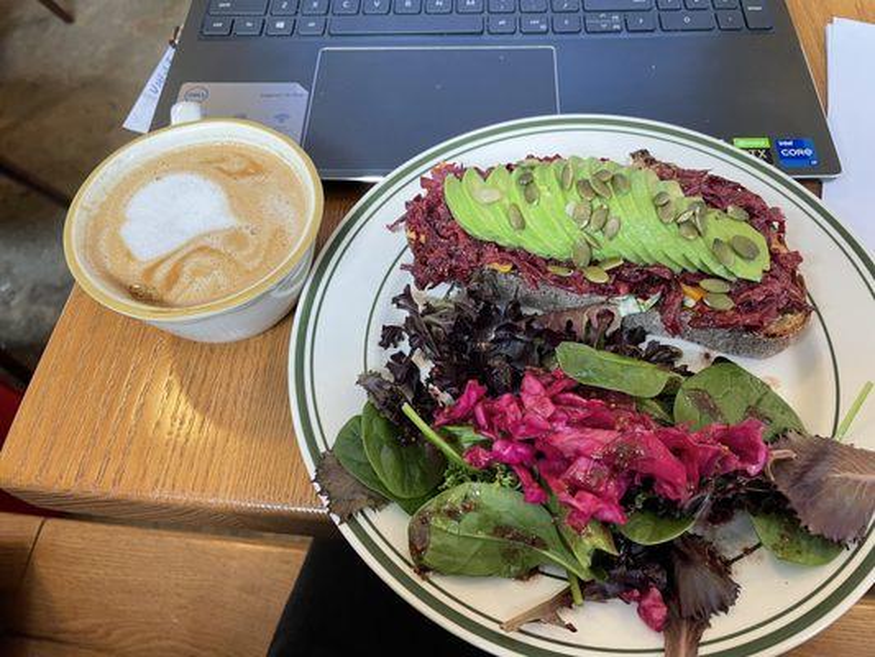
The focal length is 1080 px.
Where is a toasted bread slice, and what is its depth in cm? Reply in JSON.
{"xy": [650, 319], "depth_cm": 46.0}
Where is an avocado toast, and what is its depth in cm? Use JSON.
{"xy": [614, 247], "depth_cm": 44.4}
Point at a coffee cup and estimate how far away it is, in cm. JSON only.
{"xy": [199, 227], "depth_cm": 45.3}
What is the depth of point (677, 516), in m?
0.389
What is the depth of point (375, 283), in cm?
46.6
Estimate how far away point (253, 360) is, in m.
0.463
